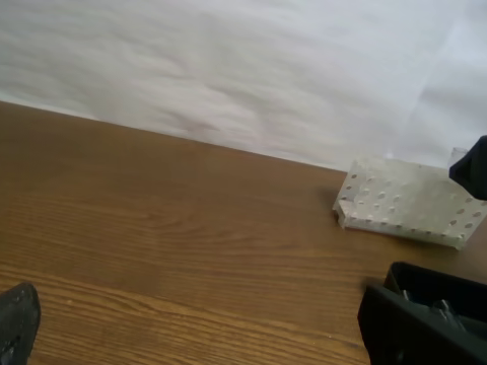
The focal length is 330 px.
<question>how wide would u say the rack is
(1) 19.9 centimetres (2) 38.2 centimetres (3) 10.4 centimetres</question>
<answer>(3) 10.4 centimetres</answer>
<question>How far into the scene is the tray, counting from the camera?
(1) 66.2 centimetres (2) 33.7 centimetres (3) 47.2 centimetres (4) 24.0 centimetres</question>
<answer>(2) 33.7 centimetres</answer>
